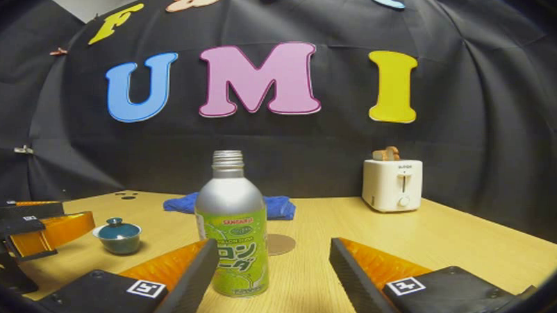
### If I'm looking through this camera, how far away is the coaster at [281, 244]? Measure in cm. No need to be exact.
approximately 35 cm

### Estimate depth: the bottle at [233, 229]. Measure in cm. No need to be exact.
approximately 17 cm

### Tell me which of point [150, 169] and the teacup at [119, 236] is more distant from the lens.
point [150, 169]

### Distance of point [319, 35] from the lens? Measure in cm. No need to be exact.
approximately 60 cm

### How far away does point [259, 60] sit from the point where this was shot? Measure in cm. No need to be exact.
approximately 62 cm

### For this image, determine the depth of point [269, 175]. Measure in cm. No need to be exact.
approximately 68 cm

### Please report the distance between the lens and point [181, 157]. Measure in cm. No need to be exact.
approximately 68 cm

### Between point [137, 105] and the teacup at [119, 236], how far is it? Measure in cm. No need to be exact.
approximately 55 cm

